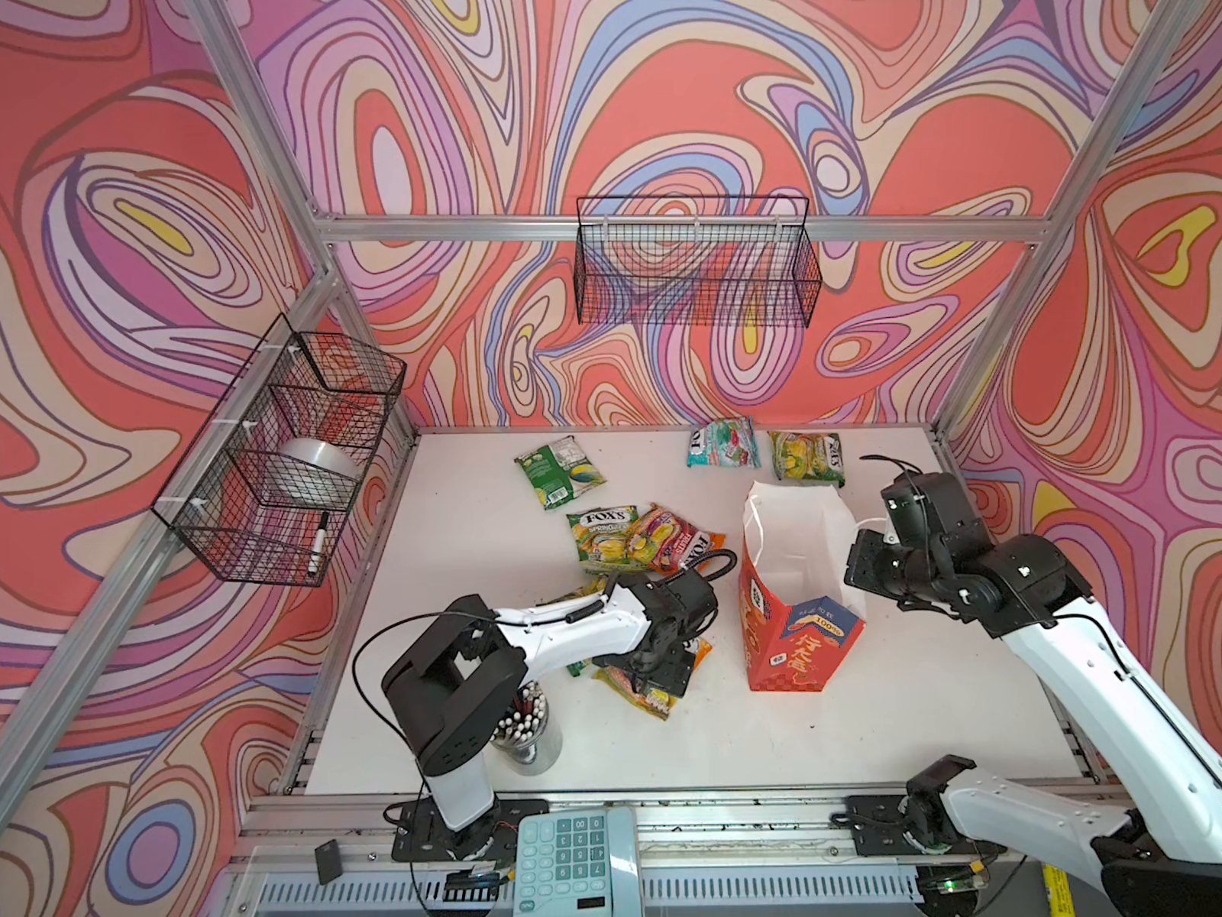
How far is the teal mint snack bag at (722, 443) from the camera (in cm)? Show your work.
Real span ≈ 15.4 cm
Endpoints: (687, 443), (758, 443)
Apparent span = 758 − 687 = 71 px
Focal length ≈ 560 px
Depth = focal length × real span ÷ apparent span = 560 × 15.4 ÷ 71 = 121.5 cm
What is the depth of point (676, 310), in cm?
108.5
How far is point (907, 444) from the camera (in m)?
1.230
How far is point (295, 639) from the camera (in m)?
0.880
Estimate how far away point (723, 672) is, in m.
0.891
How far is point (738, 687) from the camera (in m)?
0.874
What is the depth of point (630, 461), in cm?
117.1
